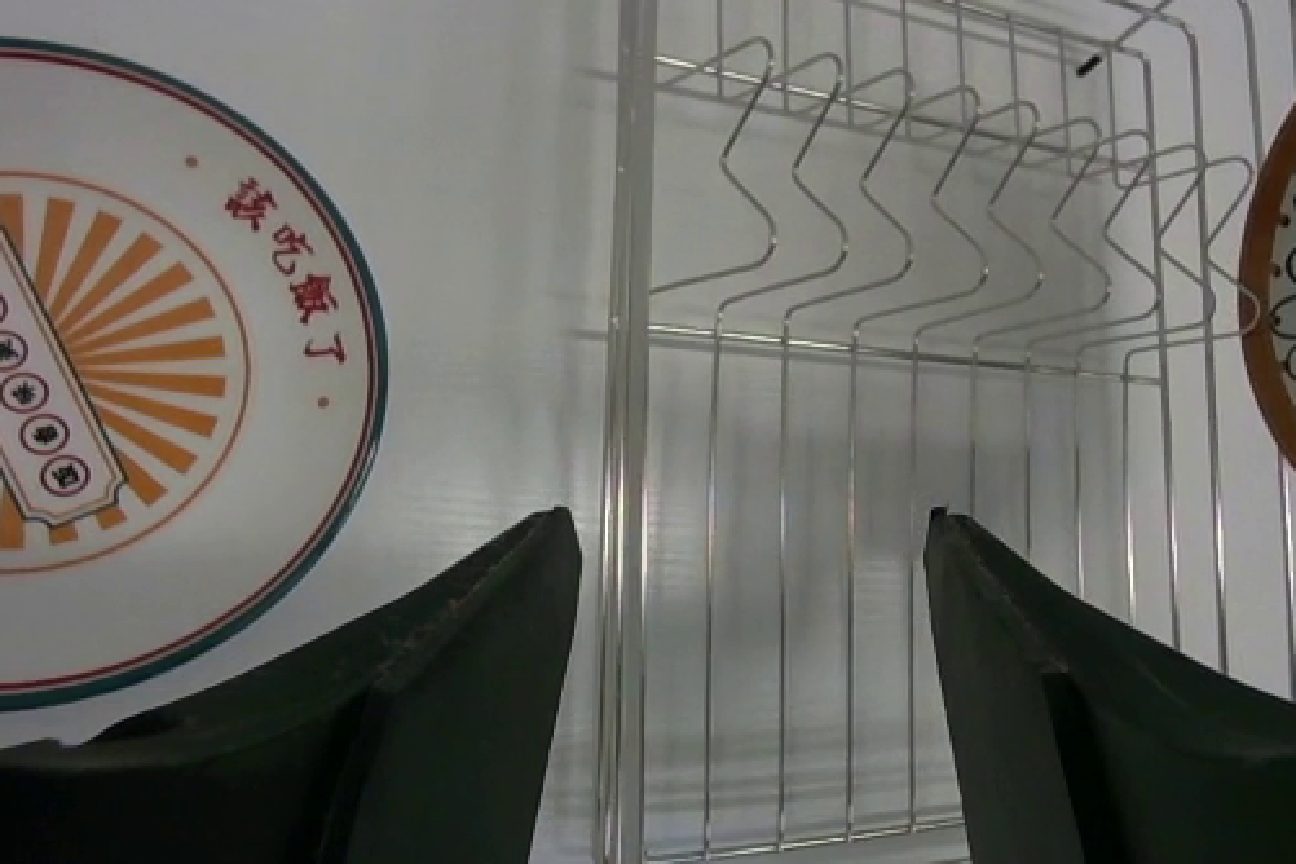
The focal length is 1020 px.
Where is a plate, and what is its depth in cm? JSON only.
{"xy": [169, 327], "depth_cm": 32.5}
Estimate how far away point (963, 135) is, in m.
0.48
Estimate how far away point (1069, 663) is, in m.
0.09
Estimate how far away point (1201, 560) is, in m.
0.52
